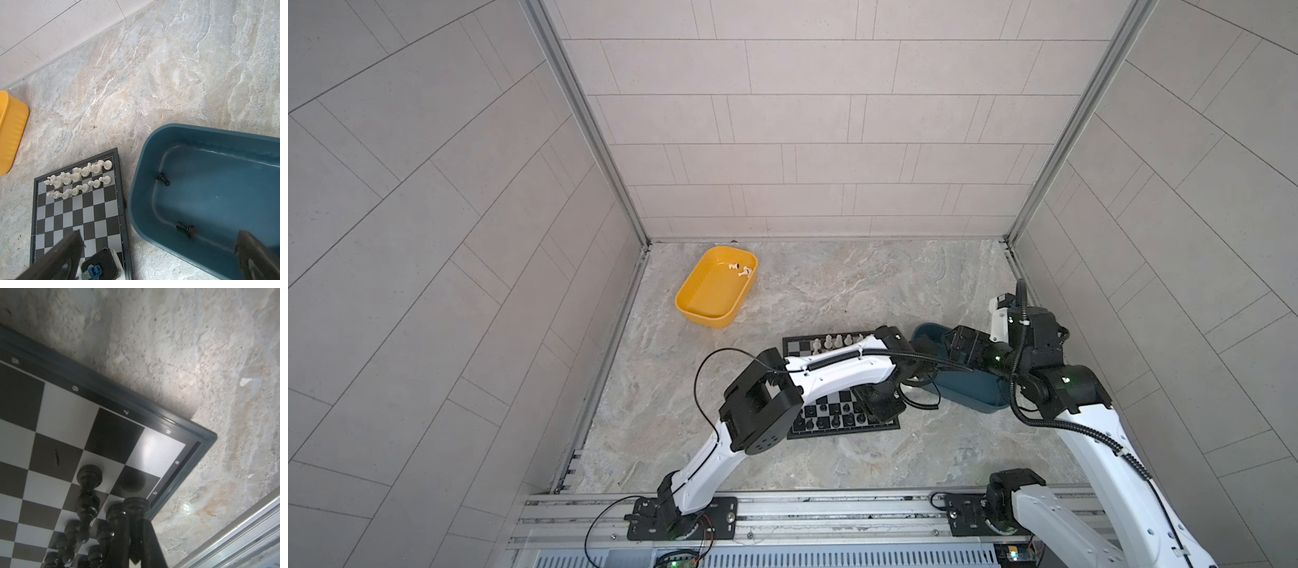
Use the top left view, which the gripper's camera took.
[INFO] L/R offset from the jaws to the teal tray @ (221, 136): right 95 millimeters
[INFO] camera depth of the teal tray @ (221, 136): 229 millimeters
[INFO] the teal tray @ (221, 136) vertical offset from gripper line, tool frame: up 1 millimeter
